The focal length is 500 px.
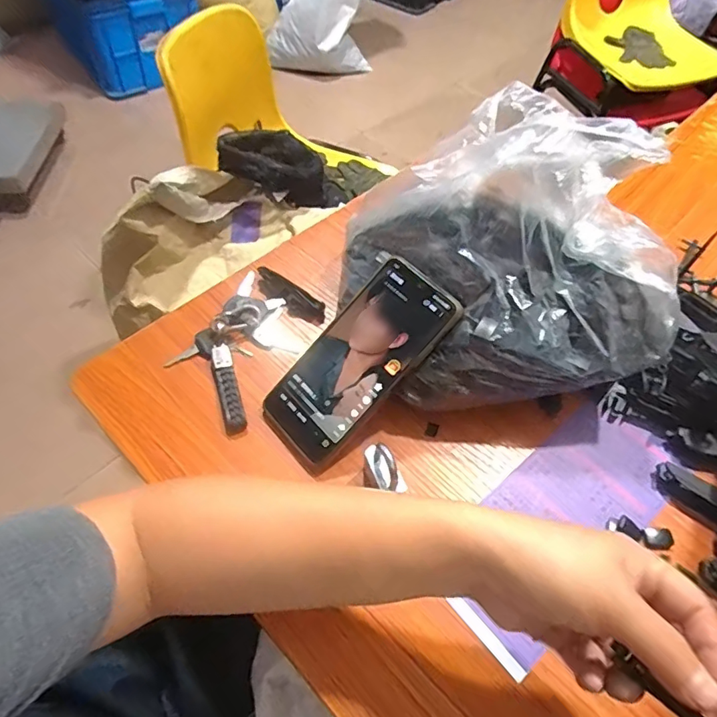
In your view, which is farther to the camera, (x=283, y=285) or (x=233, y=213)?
(x=233, y=213)

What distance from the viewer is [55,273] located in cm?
154.3

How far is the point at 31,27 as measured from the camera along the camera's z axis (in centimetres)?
205.3

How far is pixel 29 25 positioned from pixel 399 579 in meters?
2.663

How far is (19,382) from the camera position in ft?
3.787

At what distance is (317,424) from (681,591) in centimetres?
25.0

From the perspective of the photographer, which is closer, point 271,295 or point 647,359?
point 647,359

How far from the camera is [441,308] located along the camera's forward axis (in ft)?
1.253

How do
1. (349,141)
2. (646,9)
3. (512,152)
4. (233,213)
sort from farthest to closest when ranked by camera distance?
(349,141), (646,9), (233,213), (512,152)

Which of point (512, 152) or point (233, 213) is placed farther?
point (233, 213)

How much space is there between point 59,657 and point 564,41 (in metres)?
1.633

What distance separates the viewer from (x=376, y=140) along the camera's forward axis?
1774 millimetres

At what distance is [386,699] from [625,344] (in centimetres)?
29.6

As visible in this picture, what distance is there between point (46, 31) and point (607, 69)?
2292mm

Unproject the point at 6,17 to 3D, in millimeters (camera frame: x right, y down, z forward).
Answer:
(-1346, -1305, 1923)

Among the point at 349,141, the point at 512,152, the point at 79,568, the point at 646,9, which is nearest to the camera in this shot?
the point at 79,568

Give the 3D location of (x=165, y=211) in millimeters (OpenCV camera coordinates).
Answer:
(-309, -236, 805)

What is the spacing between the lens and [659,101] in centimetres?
133.4

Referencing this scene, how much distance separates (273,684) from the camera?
0.399 m

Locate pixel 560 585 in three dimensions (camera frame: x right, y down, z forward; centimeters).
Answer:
(9.1, 10.3, 22.7)

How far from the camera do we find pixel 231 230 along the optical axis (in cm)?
90.7

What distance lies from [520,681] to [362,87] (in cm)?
204.3

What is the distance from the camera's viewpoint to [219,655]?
17.13 inches
